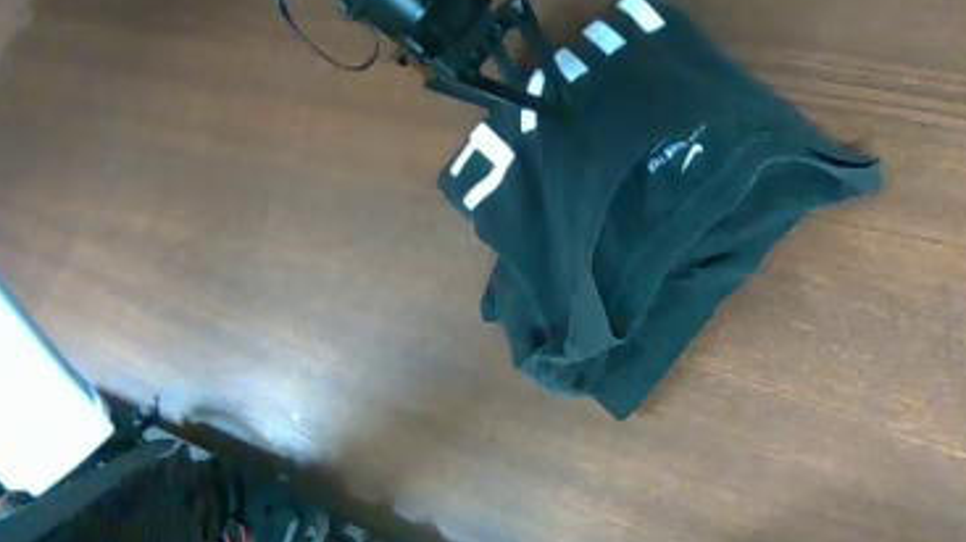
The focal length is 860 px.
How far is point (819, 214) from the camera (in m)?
0.504
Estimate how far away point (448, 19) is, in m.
0.491
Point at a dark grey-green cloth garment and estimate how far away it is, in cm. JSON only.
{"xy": [633, 196], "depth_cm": 50.4}
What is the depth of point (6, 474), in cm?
41.8
